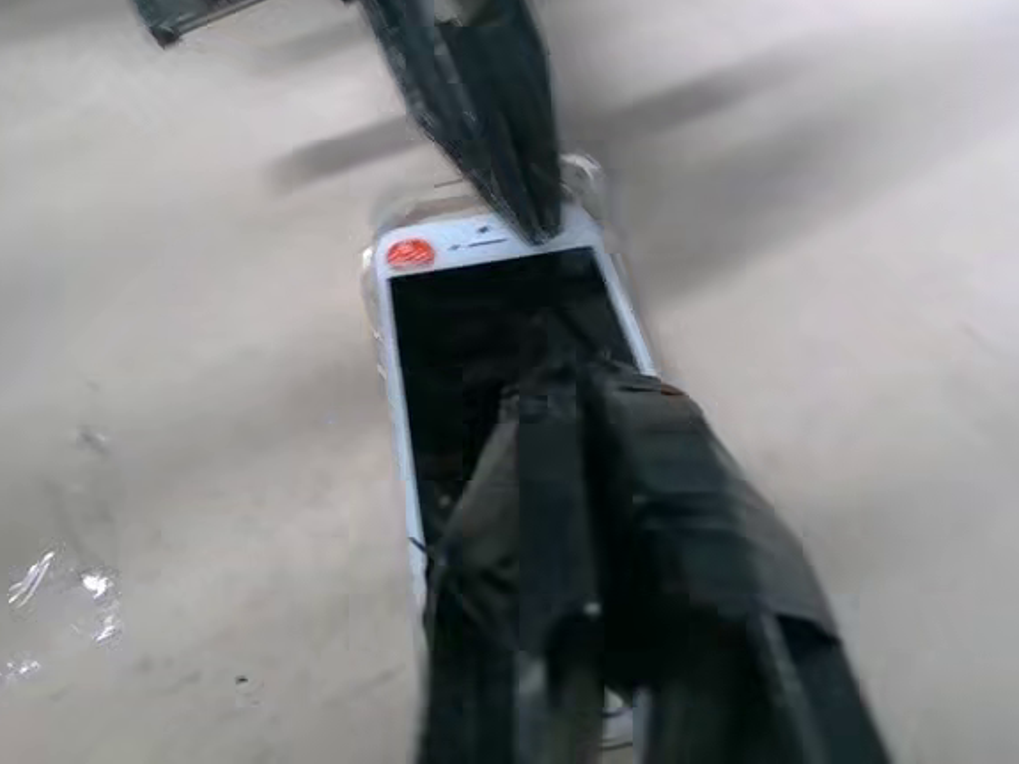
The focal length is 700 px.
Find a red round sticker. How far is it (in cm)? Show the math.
Location: (415, 250)
Edge pixels: (386, 255), (434, 252)
Apparent size = √((434 − 386)² + (255 − 252)²) = 48 px
Physical size ≈ 1.1 cm
Distance from the camera = focal length × physical size ÷ apparent size = 700 × 1.1 ÷ 48 = 16.0 cm
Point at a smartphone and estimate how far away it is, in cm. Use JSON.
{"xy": [470, 298], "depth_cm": 16.1}
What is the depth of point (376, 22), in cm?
14.3
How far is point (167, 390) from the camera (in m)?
0.15
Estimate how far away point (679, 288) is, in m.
0.16
